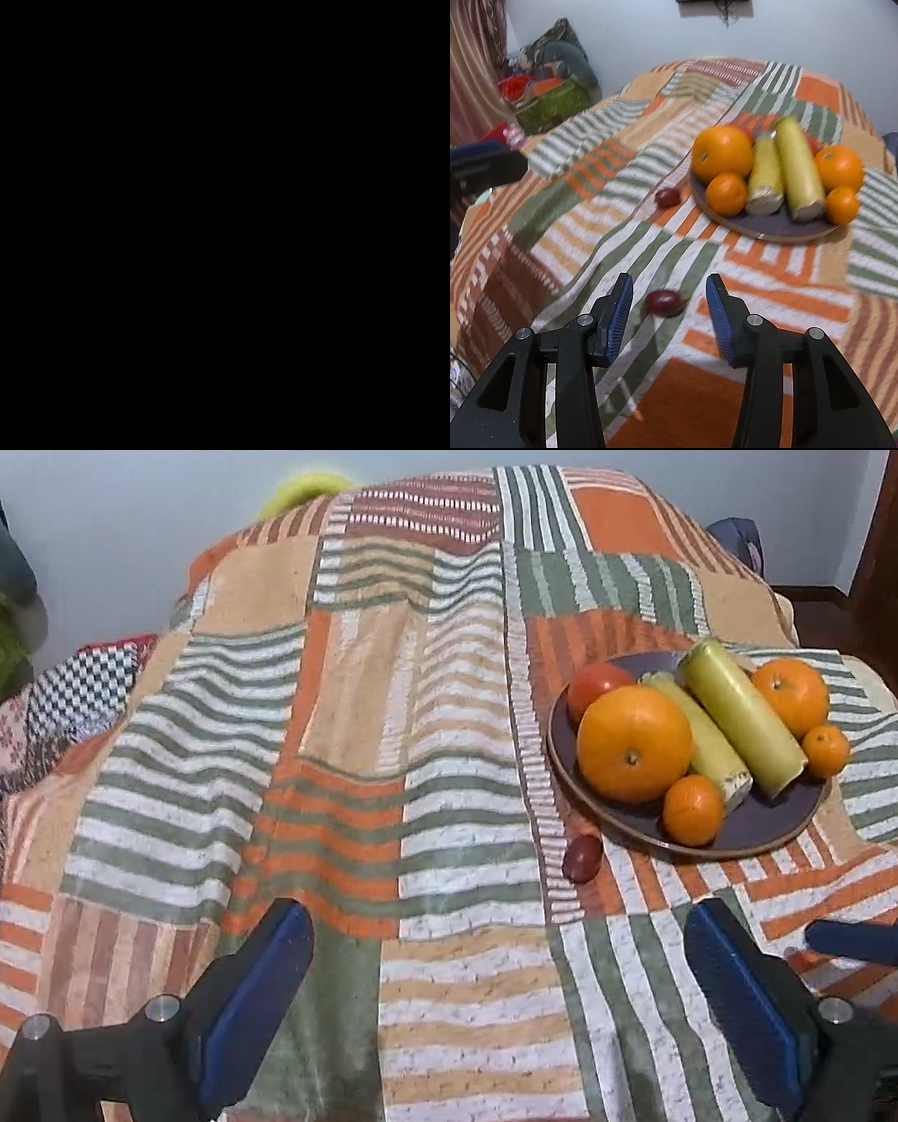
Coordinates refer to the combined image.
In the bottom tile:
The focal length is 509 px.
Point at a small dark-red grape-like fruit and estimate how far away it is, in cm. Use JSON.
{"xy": [581, 856], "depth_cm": 25.8}
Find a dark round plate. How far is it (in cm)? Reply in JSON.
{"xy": [746, 824], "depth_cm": 27.7}
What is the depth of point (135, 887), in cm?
22.6
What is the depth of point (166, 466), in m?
0.89
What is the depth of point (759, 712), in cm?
28.3
